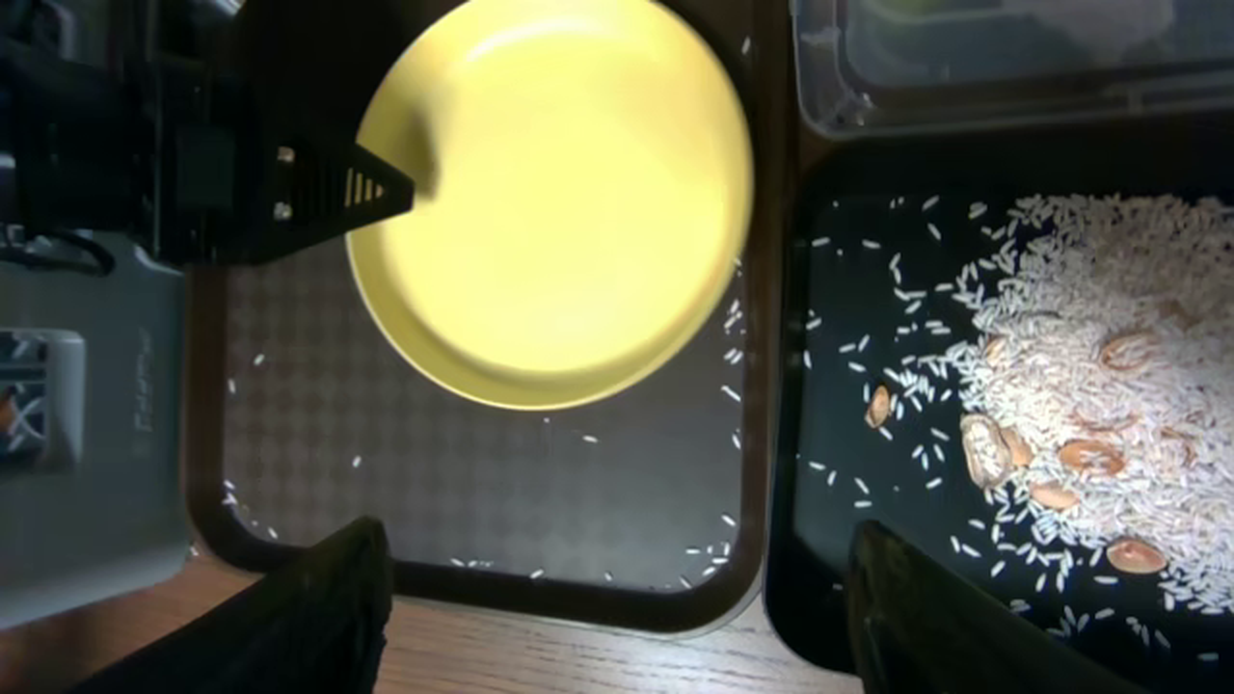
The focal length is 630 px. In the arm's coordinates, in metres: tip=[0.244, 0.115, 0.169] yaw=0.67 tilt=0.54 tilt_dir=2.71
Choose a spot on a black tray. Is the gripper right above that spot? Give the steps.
Black tray: at (1150, 157)
Where the gripper would land: (720, 446)
Gap right in the picture ≈ 0.154 m
Gap up in the picture ≈ 0.111 m
Picture right, in the arm's axes = (cos(yaw), sin(yaw)) = (cos(0.67), sin(0.67)) = (0.784, 0.621)
Picture up, in the arm's axes = (-sin(yaw), cos(yaw)) = (-0.621, 0.784)
Move = gap right × picture right + gap up × picture up = 0.154 × (0.784, 0.621) + 0.111 × (-0.621, 0.784) = (0.052, 0.183) m
Target = tip + move = (0.244, 0.115) + (0.052, 0.183) = (0.296, 0.298) m
Length of the move = √(0.052² + 0.183²) = 0.190 m
Lined up (within 0.02 m)? 0.190 ≥ 0.02, so no
